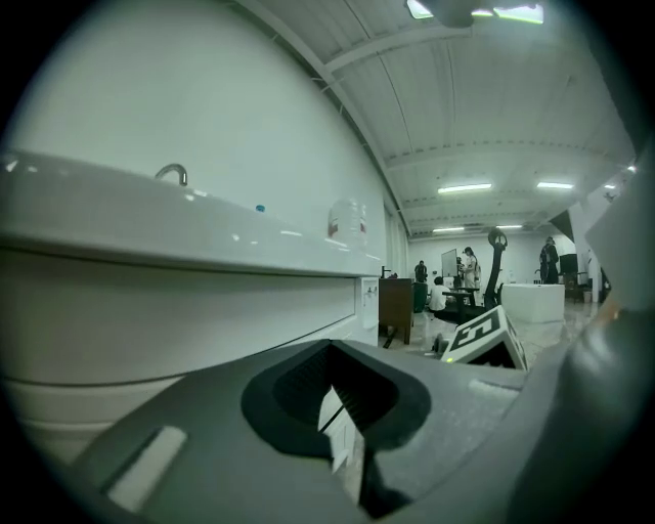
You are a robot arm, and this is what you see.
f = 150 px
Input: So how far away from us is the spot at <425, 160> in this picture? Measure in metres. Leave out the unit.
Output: 2.09
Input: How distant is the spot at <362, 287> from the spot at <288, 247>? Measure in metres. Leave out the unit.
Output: 0.81
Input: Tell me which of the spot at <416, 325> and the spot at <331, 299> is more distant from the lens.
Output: spot at <416, 325>
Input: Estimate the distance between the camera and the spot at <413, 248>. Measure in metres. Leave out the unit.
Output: 4.65
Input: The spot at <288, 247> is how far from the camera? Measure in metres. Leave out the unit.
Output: 0.14
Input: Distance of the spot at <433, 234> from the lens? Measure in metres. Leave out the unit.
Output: 4.44
